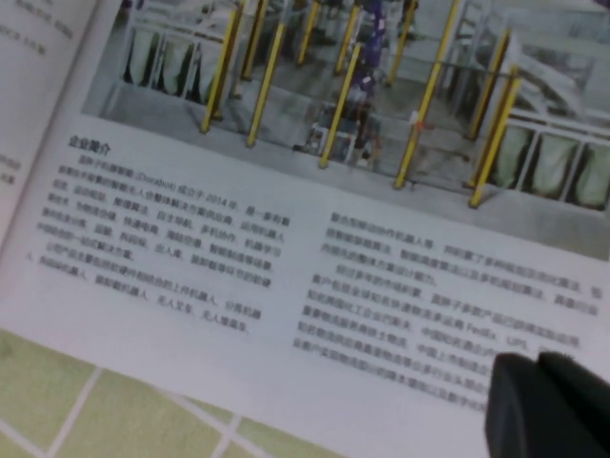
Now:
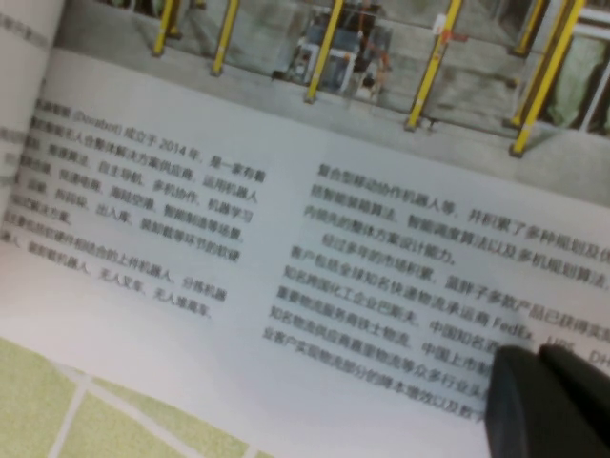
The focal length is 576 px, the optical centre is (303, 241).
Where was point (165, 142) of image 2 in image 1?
[210, 196]
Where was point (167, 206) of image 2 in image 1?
[212, 245]
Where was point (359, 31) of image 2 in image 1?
[357, 120]
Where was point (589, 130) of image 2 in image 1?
[521, 190]
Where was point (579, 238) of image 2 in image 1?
[521, 264]
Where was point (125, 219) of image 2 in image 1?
[178, 256]
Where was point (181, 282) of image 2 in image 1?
[224, 305]
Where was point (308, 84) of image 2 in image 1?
[321, 155]
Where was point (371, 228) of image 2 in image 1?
[373, 260]
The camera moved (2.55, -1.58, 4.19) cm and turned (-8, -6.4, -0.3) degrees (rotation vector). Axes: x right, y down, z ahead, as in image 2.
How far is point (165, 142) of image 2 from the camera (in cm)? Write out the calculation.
Same point in image 1: (210, 196)
Lens distortion: small
Without the rotation = (210, 196) rotated by (8, 6.4, 0.3) degrees = (274, 114)
Disparity in x = 274 - 165 = 109 px
Pixels from centre = 274 - 303 = -29 px
Depth = (focal length * move right - pixels from centre * move ahead) / disparity = (576 * 2.55 - (-29) * 4.19) / 109 = (1468.8 - (-121.51)) / 109 = 1590.31 / 109 = 14.6 cm
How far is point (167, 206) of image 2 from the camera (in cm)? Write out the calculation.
Same point in image 1: (212, 245)
Lens distortion: small
Without the rotation = (212, 245) rotated by (8, 6.4, 0.3) degrees = (277, 164)
Disparity in x = 277 - 167 = 110 px
Pixels from centre = 277 - 303 = -26 px
Depth = (focal length * move right - pixels from centre * move ahead) / disparity = (576 * 2.55 - (-26) * 4.19) / 110 = (1468.8 - (-108.94)) / 110 = 1577.74 / 110 = 14.3 cm
